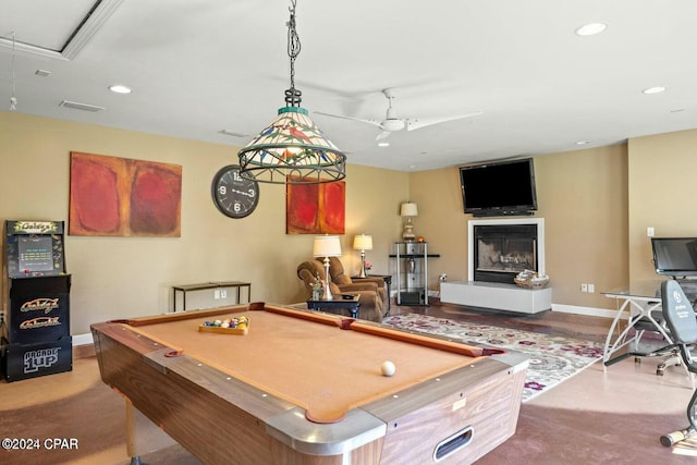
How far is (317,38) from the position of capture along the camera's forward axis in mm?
2672

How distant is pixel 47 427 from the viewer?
274cm

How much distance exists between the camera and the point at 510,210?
679 cm

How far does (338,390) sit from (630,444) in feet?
6.87

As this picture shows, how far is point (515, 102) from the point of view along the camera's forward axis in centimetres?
400

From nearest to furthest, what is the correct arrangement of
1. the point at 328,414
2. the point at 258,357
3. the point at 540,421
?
the point at 328,414 → the point at 258,357 → the point at 540,421

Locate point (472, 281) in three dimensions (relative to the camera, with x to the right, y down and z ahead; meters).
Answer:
(2.07, 0.82, 7.23)

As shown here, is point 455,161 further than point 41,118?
Yes

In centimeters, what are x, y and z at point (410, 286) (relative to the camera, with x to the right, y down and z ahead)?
(115, 102, 809)

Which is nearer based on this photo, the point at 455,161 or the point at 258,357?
the point at 258,357

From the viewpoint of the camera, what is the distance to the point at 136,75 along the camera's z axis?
3.27 metres

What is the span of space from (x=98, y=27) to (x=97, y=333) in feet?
5.61

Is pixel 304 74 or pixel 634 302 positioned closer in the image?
pixel 304 74

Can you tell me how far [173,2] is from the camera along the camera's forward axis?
2.26 m

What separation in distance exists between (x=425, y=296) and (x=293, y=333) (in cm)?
530

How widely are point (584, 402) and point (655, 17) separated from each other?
2.54 metres

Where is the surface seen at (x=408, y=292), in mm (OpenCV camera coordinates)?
(1051, 1041, 7500)

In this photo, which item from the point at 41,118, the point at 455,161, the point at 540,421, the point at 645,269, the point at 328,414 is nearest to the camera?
the point at 328,414

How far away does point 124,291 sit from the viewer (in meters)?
4.86

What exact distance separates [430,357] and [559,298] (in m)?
5.42

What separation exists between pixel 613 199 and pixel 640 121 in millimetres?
1546

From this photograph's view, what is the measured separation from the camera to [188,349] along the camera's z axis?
6.45 ft

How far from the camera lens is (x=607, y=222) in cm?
595
